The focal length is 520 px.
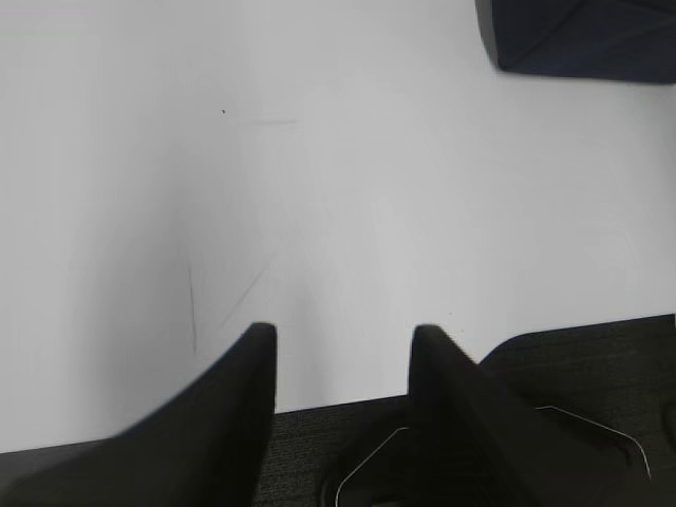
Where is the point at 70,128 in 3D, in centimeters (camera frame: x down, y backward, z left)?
(-7.0, -33.9, 17.3)

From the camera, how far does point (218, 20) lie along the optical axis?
0.37m

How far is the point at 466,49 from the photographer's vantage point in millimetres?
369

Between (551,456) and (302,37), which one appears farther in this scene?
(302,37)

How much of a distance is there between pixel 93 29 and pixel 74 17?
1.6cm

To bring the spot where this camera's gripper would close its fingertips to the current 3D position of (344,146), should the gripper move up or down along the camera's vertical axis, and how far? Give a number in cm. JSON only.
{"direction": "up", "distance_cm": 9.1}

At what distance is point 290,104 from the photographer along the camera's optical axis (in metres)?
0.35

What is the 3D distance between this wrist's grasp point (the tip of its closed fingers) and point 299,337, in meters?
0.20

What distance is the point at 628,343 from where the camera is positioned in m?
1.06

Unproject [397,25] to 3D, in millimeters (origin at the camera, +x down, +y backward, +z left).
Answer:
(-149, -372, -42)

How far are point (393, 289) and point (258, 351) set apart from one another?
229 millimetres

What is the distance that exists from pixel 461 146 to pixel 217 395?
29.9 centimetres

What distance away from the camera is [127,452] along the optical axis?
65 millimetres

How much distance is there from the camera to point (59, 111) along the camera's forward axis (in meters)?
0.34

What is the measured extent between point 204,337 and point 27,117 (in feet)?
0.61

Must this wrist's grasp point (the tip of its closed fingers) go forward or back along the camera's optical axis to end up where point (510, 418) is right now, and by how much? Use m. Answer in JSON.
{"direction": "back", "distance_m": 0.042}

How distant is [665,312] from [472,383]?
29.8cm

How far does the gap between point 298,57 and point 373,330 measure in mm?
193

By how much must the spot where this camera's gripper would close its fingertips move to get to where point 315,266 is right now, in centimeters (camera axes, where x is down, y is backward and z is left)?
(-1.2, -20.3, 1.6)

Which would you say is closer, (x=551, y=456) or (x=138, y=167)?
(x=551, y=456)

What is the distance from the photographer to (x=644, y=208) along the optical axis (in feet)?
1.13

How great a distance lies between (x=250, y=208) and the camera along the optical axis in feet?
1.09

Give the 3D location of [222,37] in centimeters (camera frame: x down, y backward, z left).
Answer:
(-13.8, -36.3, 8.0)

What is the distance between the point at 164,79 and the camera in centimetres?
35.2

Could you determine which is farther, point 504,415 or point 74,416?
point 74,416
